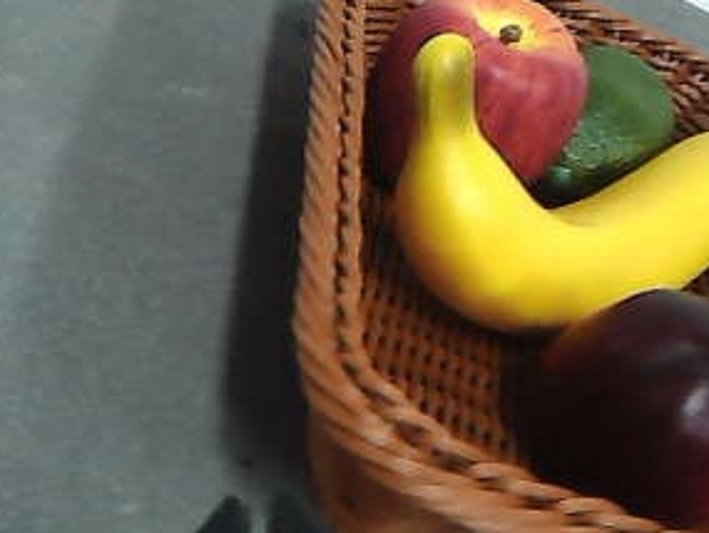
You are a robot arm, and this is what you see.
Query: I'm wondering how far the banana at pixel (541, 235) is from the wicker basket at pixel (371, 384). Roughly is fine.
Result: 4 inches
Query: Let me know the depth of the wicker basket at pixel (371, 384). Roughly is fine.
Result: 9 inches
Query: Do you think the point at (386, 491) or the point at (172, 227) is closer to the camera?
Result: The point at (386, 491)
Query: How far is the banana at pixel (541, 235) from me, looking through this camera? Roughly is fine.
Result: 13 inches
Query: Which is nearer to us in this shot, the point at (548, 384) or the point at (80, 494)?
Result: The point at (80, 494)
